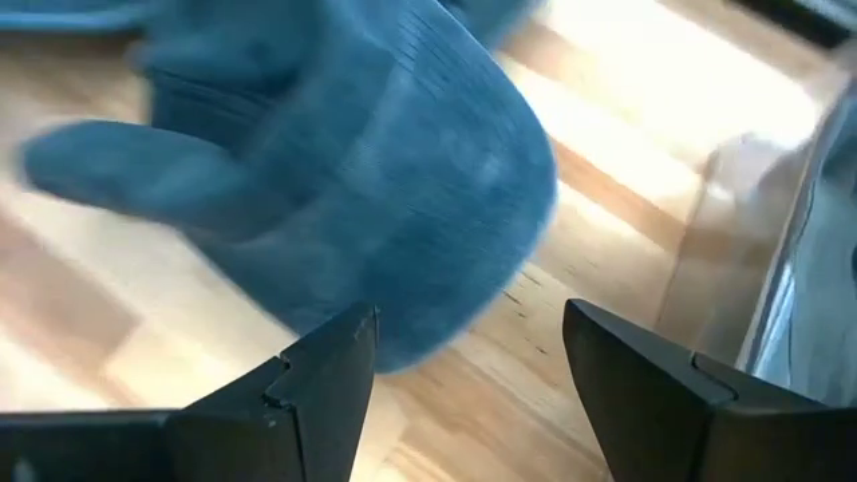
the hat at 340,158 lateral side vs the fingertips: Left.
distance from camera to the hat at 340,158: 156 millimetres.
the hat at 340,158 vertical displacement from fingertip boresight, wrist camera: Up by 29 millimetres.
